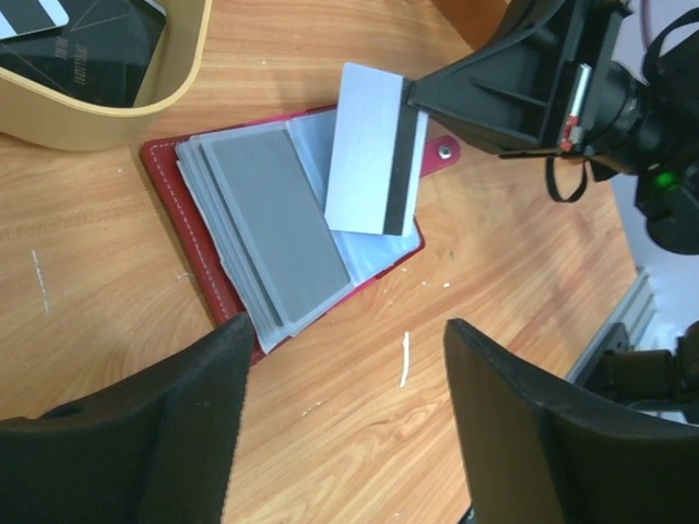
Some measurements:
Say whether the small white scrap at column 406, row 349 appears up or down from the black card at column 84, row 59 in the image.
down
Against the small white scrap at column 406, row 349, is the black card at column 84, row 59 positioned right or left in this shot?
left
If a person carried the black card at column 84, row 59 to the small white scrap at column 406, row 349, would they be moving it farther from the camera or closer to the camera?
farther
